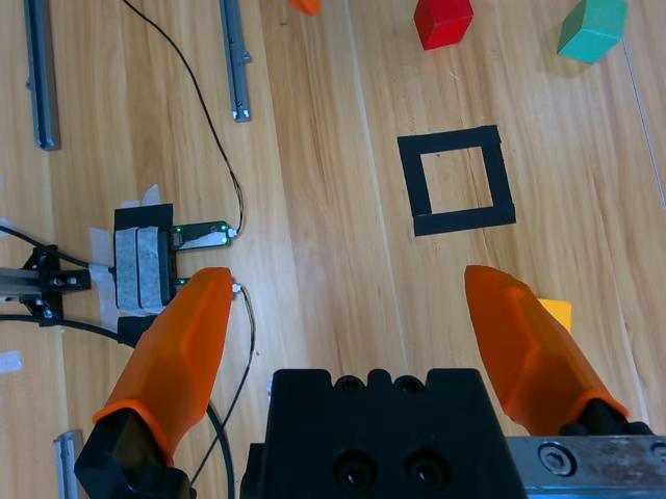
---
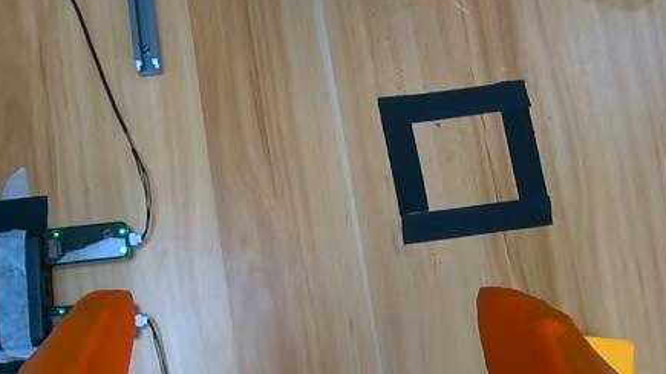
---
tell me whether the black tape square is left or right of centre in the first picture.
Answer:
Right.
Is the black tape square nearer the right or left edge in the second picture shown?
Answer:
Right.
